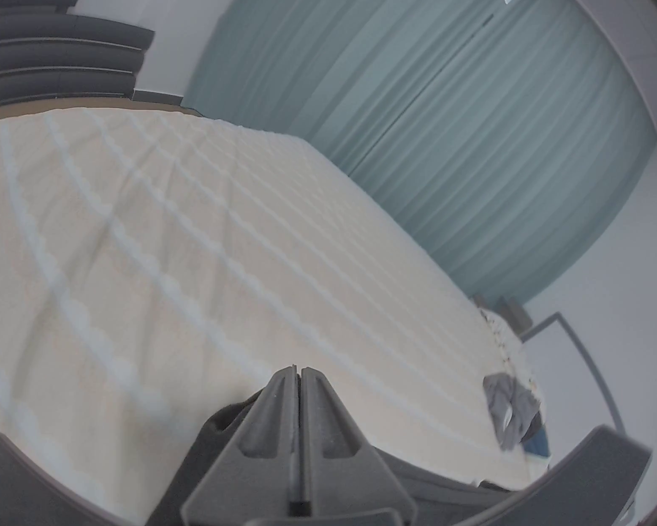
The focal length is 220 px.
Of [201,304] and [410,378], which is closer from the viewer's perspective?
[201,304]

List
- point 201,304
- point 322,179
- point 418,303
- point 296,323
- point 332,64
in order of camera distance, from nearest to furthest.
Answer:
point 201,304 < point 296,323 < point 418,303 < point 322,179 < point 332,64

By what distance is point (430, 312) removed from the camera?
579mm

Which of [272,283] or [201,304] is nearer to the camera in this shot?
[201,304]

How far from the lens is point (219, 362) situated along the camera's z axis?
0.159 m

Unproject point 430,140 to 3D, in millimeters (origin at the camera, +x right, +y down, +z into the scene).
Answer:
(617, -709, 1137)

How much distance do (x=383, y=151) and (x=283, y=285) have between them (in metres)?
1.255

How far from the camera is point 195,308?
172 millimetres

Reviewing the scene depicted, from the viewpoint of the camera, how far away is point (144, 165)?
0.743 ft

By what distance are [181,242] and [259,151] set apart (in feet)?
1.498

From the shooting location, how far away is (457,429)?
0.311m

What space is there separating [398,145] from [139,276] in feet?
4.591

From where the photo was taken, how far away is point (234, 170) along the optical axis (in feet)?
1.245

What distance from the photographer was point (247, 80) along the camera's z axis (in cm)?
123.7

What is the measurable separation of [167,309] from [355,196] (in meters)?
0.848

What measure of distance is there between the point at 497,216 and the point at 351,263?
52.29 inches

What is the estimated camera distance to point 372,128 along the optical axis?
3.911ft

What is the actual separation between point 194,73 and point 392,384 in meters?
2.454

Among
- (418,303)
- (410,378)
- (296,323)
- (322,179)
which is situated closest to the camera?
(296,323)

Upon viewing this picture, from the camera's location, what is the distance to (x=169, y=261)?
0.179 m

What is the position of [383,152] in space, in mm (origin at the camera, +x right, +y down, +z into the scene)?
(343, -664, 1237)

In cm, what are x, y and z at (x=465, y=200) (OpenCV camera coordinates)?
(85.3, -37.8, 123.2)
